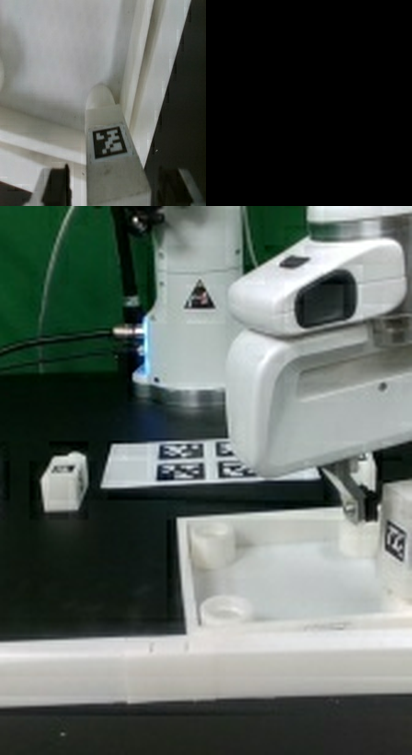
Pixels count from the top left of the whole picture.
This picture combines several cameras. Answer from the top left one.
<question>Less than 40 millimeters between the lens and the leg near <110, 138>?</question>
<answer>Nope</answer>
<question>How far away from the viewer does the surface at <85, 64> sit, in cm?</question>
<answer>15.1</answer>
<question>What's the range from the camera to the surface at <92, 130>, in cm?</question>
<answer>10.2</answer>
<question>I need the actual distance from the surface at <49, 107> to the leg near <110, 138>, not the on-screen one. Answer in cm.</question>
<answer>8.7</answer>
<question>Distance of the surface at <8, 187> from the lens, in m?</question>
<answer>0.170</answer>
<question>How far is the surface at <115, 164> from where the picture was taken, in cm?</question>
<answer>8.0</answer>
